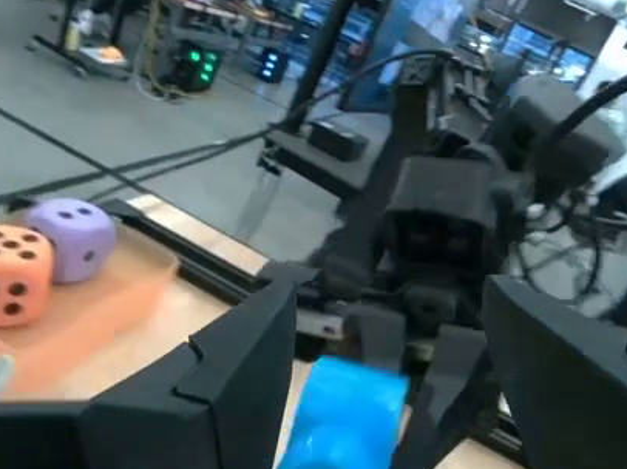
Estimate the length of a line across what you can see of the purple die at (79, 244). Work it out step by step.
Real size ≈ 10.5 cm
Edges: (58, 199), (94, 274)
Apparent size = √((94 − 58)² + (274 − 199)²) = 83 px
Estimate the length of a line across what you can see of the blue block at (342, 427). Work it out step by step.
Real size ≈ 3.3 cm
Edges: (297, 415), (395, 442)
Apparent size = √((395 − 297)² + (442 − 415)²) = 102 px
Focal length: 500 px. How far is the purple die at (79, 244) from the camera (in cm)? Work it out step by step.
Distance = focal length × real size ÷ apparent size = 500 × 10.5 ÷ 83 = 63.3 cm
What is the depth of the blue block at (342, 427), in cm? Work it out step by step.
Distance = focal length × real size ÷ apparent size = 500 × 3.3 ÷ 102 = 16.2 cm
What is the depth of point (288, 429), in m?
0.566
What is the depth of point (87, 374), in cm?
51.8
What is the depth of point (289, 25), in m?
5.132
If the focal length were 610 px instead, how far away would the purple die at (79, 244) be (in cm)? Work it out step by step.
Distance = focal length × real size ÷ apparent size = 610 × 10.5 ÷ 83 = 77.2 cm
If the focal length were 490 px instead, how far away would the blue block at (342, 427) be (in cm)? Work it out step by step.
Distance = focal length × real size ÷ apparent size = 490 × 3.3 ÷ 102 = 15.9 cm
